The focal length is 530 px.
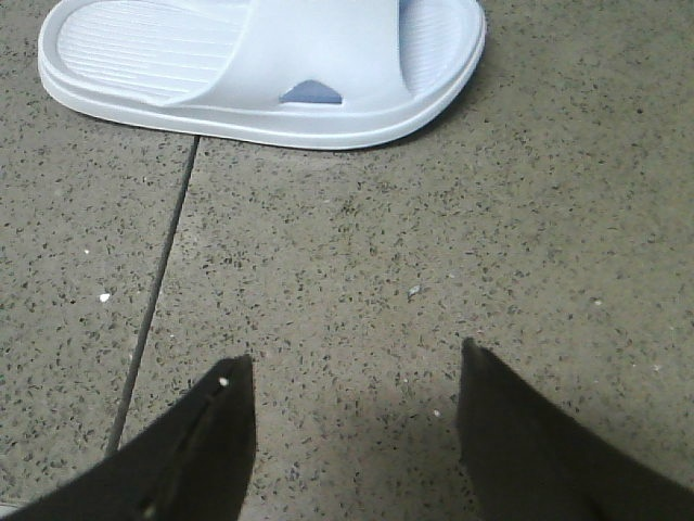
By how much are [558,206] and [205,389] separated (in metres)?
0.218

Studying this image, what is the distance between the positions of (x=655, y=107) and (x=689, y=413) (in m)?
0.164

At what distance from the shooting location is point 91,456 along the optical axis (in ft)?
0.704

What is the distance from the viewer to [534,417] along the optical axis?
8.4 centimetres

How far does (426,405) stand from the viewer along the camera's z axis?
8.67 inches

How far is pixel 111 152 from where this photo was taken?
28.7 centimetres

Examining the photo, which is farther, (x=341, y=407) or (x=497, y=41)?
(x=497, y=41)

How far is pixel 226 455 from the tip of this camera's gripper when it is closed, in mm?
33

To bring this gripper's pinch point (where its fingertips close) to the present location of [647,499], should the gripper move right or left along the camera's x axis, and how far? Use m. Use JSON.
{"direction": "right", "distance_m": 0.032}

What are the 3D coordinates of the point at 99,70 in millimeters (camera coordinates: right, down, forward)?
(-128, -93, 283)

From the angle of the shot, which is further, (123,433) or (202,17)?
(202,17)

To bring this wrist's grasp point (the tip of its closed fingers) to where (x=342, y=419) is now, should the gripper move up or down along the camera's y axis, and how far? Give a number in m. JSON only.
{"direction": "down", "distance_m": 0.038}

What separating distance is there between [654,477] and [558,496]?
0.013 meters

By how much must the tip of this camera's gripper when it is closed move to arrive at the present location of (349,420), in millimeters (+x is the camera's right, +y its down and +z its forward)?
(-1, 38, 102)

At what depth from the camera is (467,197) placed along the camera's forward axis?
0.880ft

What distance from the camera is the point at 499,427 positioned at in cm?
8.9

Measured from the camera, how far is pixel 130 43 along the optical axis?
0.952 ft

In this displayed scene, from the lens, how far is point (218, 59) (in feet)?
0.934

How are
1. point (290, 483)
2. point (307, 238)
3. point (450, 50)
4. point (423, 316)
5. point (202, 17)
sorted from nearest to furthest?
point (290, 483) < point (423, 316) < point (307, 238) < point (450, 50) < point (202, 17)

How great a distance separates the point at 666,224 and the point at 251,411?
23.2cm

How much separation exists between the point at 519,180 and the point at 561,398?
0.109m

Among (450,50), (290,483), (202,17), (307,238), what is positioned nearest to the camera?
(290,483)

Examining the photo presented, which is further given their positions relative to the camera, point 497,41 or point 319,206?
point 497,41

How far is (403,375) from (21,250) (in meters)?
0.192

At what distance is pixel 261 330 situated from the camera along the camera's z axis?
23.7cm

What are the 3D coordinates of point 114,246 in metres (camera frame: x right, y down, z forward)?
(-0.111, -0.001, 0.259)

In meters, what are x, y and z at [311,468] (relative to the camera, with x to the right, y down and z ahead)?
(-0.012, 0.086, 0.210)
